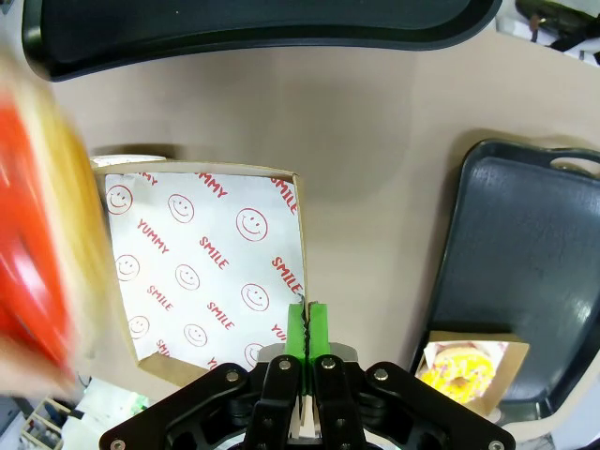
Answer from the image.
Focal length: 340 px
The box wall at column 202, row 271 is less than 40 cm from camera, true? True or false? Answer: True.
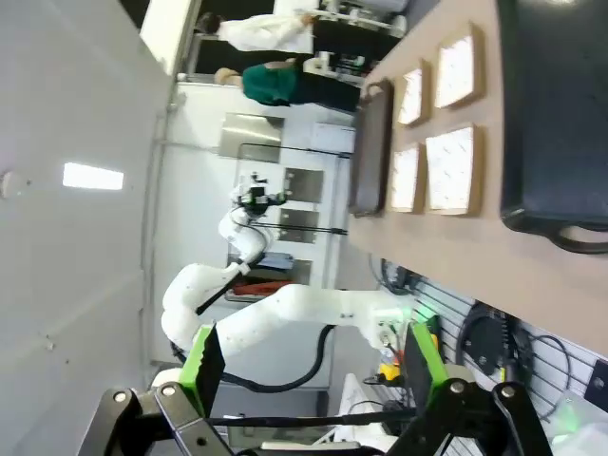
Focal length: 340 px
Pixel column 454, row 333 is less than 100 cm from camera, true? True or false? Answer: True.
